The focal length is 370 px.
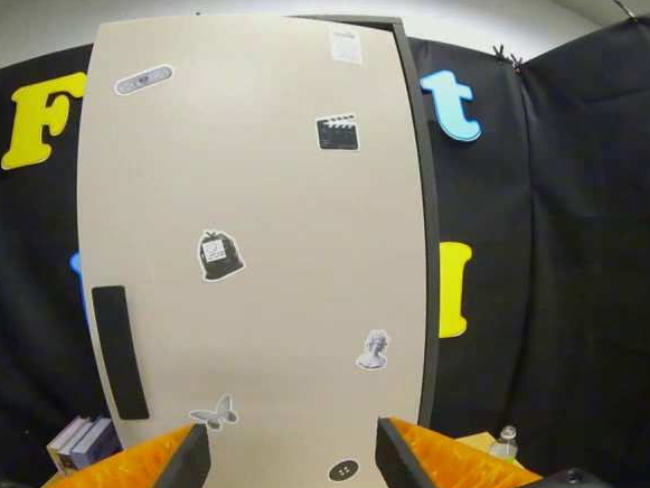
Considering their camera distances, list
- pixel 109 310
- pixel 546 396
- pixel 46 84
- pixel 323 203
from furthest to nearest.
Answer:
pixel 546 396 > pixel 46 84 > pixel 323 203 > pixel 109 310

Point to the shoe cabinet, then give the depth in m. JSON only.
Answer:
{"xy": [253, 280], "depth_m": 0.319}

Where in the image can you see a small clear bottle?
(506, 441)

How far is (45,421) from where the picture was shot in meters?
0.661

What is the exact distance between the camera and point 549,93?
953 millimetres

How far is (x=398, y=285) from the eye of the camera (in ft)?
1.230

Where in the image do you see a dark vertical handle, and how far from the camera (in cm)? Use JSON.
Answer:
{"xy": [121, 350], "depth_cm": 26.7}

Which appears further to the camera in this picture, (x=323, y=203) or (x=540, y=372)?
(x=540, y=372)

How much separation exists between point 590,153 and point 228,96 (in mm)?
1029

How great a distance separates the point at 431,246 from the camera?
1.285 feet

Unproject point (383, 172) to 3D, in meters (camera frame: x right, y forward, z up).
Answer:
(0.061, 0.371, 0.085)

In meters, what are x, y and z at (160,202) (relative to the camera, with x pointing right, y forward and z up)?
(-0.139, 0.289, 0.043)

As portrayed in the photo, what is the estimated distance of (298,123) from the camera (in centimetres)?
33.9

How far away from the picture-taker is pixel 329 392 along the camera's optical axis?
0.345 metres

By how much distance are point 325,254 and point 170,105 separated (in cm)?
21.6

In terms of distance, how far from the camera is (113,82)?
270 mm

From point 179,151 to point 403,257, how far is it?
24.9 cm

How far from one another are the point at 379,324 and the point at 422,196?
0.536 ft

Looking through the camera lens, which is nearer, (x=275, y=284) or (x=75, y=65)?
(x=275, y=284)

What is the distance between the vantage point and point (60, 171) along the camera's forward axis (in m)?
0.740
